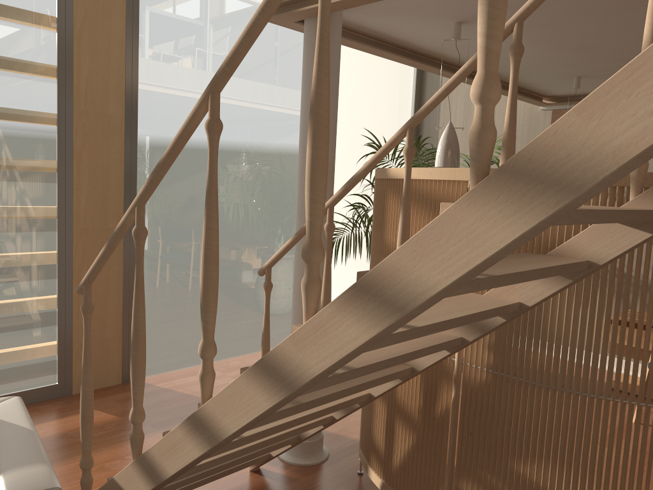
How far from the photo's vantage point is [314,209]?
4.28ft

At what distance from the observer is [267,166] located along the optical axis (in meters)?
5.00

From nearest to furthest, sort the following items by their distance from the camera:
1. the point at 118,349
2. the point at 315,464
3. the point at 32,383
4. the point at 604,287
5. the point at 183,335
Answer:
the point at 604,287, the point at 315,464, the point at 32,383, the point at 118,349, the point at 183,335

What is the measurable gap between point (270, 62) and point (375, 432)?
11.0ft

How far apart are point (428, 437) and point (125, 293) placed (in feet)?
8.62

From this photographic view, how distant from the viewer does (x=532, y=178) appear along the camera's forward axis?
36.4 inches

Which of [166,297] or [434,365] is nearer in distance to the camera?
[434,365]

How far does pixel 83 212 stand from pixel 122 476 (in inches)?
91.7

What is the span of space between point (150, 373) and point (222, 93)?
7.53 ft

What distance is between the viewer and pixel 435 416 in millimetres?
2399

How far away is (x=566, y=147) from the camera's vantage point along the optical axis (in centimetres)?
88

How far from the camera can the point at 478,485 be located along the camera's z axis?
2.25 meters

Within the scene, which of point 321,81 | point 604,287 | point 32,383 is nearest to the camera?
point 321,81

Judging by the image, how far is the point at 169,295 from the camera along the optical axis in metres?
4.44

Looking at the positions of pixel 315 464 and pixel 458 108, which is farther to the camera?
pixel 458 108

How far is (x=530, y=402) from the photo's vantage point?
210 cm

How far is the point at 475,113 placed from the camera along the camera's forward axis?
39.7 inches

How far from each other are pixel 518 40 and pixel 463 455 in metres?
1.60

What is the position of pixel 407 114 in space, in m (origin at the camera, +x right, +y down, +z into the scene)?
(0.91, -1.47, 6.36)

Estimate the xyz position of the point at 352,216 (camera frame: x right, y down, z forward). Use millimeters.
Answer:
(206, -221, 4412)

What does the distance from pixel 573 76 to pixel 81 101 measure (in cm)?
362

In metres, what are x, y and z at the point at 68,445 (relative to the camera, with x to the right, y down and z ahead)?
(-1.47, 1.14, 3.23)
